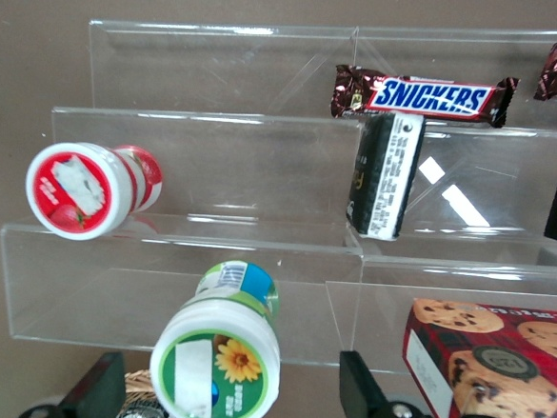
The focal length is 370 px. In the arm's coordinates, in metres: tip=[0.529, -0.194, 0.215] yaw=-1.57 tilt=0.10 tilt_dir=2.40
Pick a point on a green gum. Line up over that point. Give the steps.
Green gum: at (221, 353)
Where the gripper would land: (233, 355)
Offset right in the picture ≈ -0.004 m
Offset up in the picture ≈ 0.004 m
Picture right, in the arm's axes = (cos(yaw), sin(yaw)) = (cos(-1.57), sin(-1.57)) = (0.001, -1.000)
Picture up, in the arm's axes = (-sin(yaw), cos(yaw)) = (1.000, 0.001)
Move = offset right × picture right + offset up × picture up = -0.004 × (0.001, -1.000) + 0.004 × (1.000, 0.001) = (0.004, 0.004) m
Goal = tip + move = (0.529, -0.194) + (0.004, 0.004) = (0.533, -0.190) m
Length of the move = √(0.004² + 0.004²) = 0.006 m
Lined up before moving (within 0.02 m)? 0.006 < 0.02, so yes
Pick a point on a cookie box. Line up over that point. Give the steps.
Cookie box: at (481, 357)
Where the gripper would land: (233, 355)
Offset right in the picture ≈ 0.110 m
Offset up in the picture ≈ -0.009 m
Picture right, in the arm's axes = (cos(yaw), sin(yaw)) = (cos(-1.57), sin(-1.57)) = (0.001, -1.000)
Picture up, in the arm's axes = (-sin(yaw), cos(yaw)) = (1.000, 0.001)
Move = offset right × picture right + offset up × picture up = 0.110 × (0.001, -1.000) + (-0.009) × (1.000, 0.001) = (-0.009, -0.110) m
Goal = tip + move = (0.529, -0.194) + (-0.009, -0.110) = (0.520, -0.304) m
Length of the move = √((-0.009)² + (-0.110)²) = 0.110 m
Lined up before moving (within 0.02 m)? 0.110 ≥ 0.02, so no
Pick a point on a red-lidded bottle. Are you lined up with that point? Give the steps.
Red-lidded bottle: at (91, 189)
Where the gripper would land: (233, 355)
Offset right in the picture ≈ -0.083 m
Offset up in the picture ≈ 0.066 m
Picture right, in the arm's axes = (cos(yaw), sin(yaw)) = (cos(-1.57), sin(-1.57)) = (0.001, -1.000)
Picture up, in the arm's axes = (-sin(yaw), cos(yaw)) = (1.000, 0.001)
Move = offset right × picture right + offset up × picture up = -0.083 × (0.001, -1.000) + 0.066 × (1.000, 0.001) = (0.066, 0.083) m
Goal = tip + move = (0.529, -0.194) + (0.066, 0.083) = (0.595, -0.111) m
Length of the move = √(0.066² + 0.083²) = 0.106 m
Lined up (within 0.02 m)? 0.106 ≥ 0.02, so no
